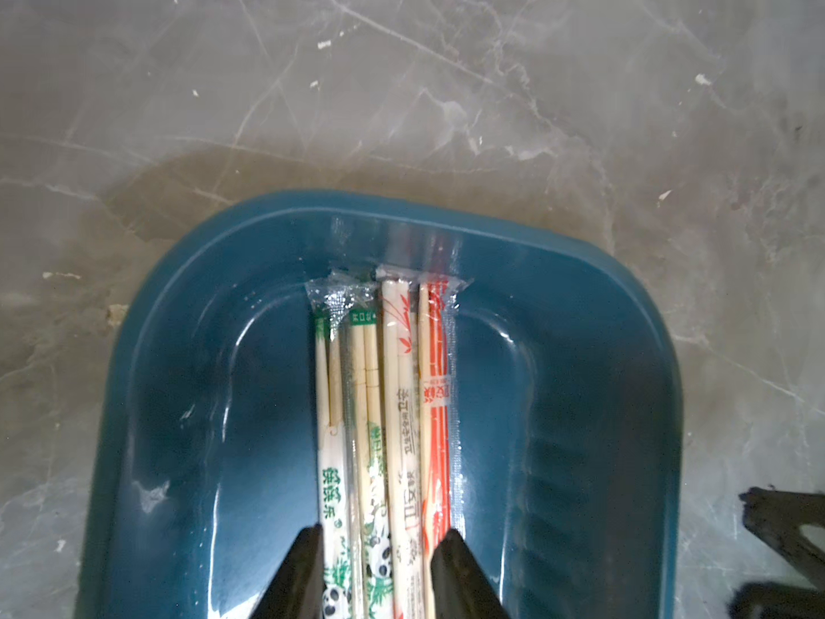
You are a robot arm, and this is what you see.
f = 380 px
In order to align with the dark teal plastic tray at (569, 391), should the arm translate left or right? right
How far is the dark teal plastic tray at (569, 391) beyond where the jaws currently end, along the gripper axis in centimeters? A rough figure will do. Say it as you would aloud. seven centimetres
